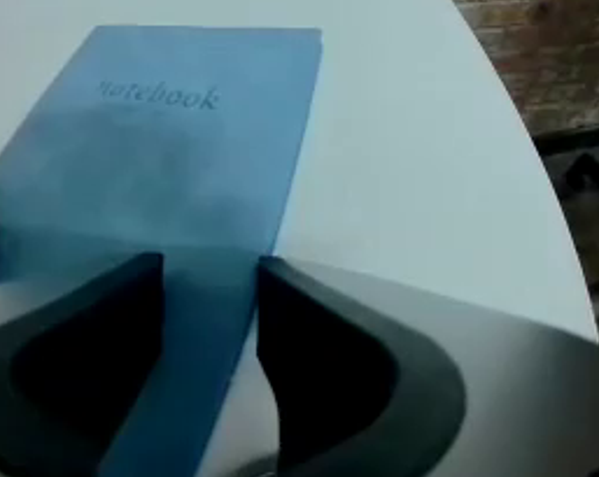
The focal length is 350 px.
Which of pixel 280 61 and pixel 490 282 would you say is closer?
pixel 490 282

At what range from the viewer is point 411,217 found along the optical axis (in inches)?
5.22

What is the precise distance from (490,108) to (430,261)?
0.07 meters

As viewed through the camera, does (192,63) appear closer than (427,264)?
No

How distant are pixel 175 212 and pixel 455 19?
16.8 centimetres

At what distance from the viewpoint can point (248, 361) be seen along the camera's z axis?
0.14m

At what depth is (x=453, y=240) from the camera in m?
0.13

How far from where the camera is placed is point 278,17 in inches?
6.63

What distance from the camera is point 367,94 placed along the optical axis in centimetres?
15.0

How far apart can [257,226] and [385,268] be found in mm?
48

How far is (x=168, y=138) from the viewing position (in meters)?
0.14

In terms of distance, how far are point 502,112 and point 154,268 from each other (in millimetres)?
148

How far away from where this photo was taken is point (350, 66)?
0.15m

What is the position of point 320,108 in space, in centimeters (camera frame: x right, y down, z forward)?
(1.1, -5.5, 14.9)

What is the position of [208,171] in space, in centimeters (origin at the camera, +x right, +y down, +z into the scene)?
(-3.6, -2.6, 13.9)

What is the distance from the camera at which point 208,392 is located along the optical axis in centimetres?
12.2

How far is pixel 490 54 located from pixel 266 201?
0.66m

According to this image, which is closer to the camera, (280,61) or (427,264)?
(427,264)

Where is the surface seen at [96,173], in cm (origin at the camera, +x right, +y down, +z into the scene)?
(-8.5, -2.3, 13.4)

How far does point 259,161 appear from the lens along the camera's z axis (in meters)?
0.14

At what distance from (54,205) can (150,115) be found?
61mm
